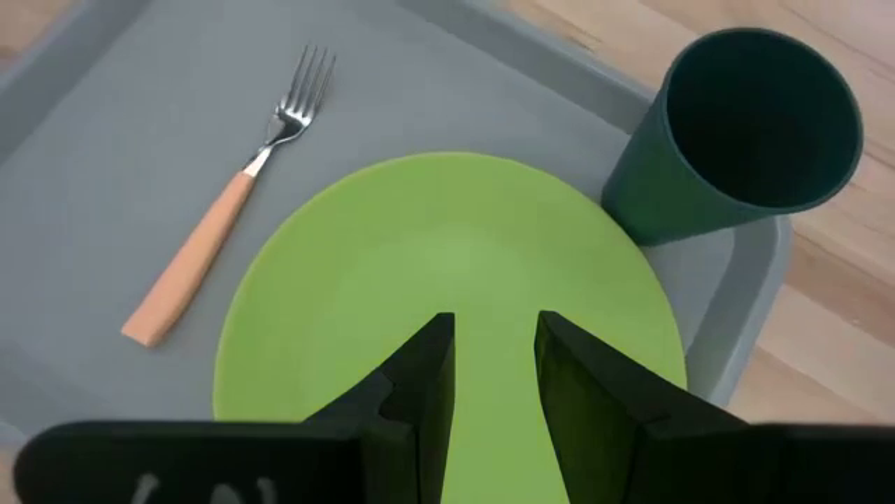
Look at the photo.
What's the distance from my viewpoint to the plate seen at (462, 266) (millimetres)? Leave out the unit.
263
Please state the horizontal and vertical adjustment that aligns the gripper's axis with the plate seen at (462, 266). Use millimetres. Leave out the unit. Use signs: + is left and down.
[+4, +43]
